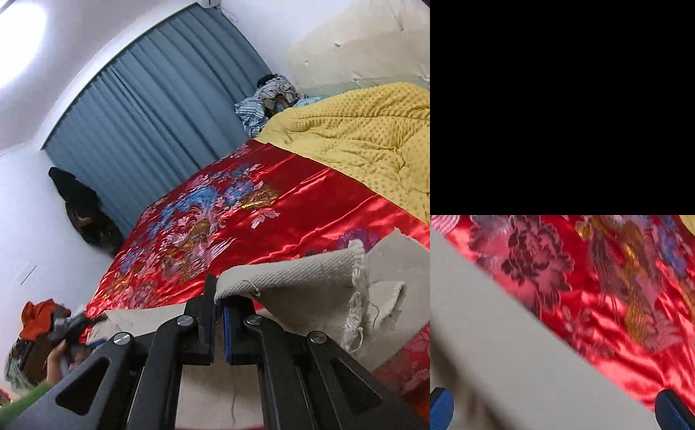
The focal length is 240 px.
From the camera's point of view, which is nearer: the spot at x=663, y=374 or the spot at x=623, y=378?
Of the spot at x=663, y=374 and the spot at x=623, y=378, nearest the camera position is the spot at x=623, y=378.
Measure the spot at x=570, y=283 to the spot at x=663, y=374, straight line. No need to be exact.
The vector from the spot at x=570, y=283 to the spot at x=663, y=374 has a length of 8 in.
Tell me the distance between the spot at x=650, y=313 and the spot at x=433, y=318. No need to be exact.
Going straight from the spot at x=650, y=313 to the spot at x=433, y=318 covers 13 in.
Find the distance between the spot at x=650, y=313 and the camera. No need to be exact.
The spot at x=650, y=313 appears at a camera distance of 15 in.
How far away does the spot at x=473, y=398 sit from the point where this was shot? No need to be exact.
The spot at x=473, y=398 appears at a camera distance of 6 in.
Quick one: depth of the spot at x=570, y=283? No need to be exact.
From where the picture was taken, the spot at x=570, y=283 is about 11 in away.
